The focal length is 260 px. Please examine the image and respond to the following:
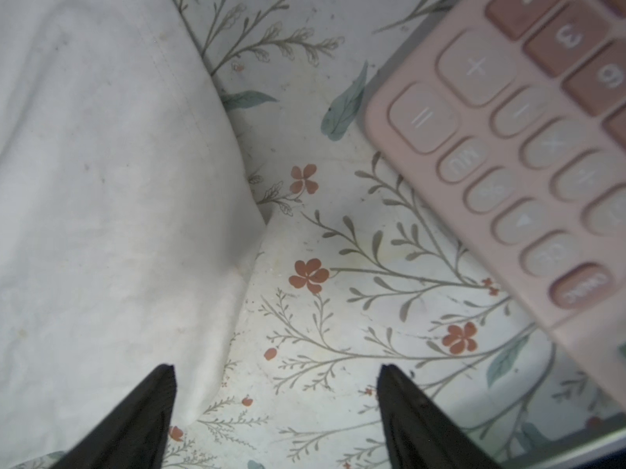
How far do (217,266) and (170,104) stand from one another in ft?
0.268

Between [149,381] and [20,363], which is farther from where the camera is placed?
[20,363]

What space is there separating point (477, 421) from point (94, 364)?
0.231 m

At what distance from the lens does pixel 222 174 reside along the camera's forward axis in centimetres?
12.8

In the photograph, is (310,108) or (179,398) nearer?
(179,398)

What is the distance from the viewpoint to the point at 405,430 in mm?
74

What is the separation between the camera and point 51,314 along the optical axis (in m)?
0.155

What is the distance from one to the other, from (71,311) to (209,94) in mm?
159

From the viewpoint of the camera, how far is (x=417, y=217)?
0.128 metres

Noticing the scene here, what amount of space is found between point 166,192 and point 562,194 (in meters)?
0.165

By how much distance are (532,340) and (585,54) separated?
0.356ft

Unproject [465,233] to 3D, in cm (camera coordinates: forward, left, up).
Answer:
(11.0, -5.7, 0.1)

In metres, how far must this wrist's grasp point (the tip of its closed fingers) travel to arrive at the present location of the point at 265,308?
0.053

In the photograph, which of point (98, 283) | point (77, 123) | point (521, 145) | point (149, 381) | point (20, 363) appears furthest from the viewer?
point (20, 363)

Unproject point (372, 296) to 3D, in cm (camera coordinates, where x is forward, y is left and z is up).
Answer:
(13.8, -2.8, -2.9)

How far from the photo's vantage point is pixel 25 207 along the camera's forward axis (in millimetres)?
136

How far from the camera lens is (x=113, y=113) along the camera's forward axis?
0.405 feet

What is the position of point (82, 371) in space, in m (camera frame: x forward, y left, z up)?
(0.164, 0.160, -0.089)

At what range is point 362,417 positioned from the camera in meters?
0.155

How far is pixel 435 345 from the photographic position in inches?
5.58

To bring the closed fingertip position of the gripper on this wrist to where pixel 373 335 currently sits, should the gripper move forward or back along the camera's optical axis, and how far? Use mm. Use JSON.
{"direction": "forward", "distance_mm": 49}

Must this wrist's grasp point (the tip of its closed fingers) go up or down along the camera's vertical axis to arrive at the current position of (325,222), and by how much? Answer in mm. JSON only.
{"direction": "up", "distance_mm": 54}

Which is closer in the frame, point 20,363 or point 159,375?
point 159,375

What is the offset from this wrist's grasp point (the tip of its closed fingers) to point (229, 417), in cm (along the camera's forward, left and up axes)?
(6.9, 4.0, -6.0)

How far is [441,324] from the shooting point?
13.9cm

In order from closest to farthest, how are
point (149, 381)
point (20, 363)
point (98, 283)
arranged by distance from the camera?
point (149, 381)
point (98, 283)
point (20, 363)

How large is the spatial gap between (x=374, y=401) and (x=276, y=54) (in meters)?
0.134
